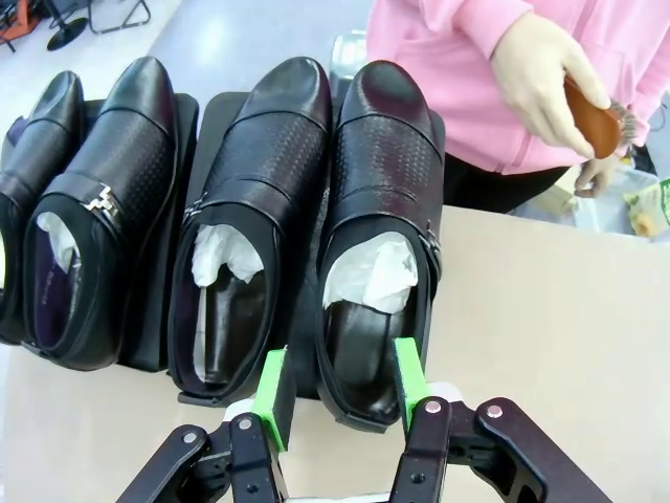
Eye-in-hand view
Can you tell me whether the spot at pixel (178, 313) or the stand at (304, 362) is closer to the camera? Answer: The spot at pixel (178, 313).
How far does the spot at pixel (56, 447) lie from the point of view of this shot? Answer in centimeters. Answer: 31.1 centimeters.
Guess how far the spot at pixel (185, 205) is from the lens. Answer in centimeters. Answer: 30.3 centimeters.
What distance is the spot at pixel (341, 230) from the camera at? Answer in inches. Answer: 8.1 inches.
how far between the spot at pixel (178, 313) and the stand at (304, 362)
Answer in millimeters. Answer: 106 millimeters.
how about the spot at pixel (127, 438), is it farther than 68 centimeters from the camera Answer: No.
